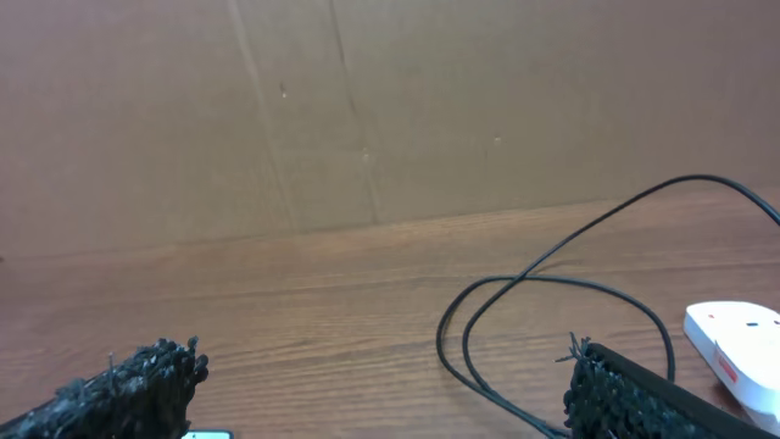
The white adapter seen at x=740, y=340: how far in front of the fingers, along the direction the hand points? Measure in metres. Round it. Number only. 0.13
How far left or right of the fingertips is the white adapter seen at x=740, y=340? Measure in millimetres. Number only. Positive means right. 235
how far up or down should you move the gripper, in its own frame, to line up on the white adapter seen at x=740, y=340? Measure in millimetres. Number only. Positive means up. -111
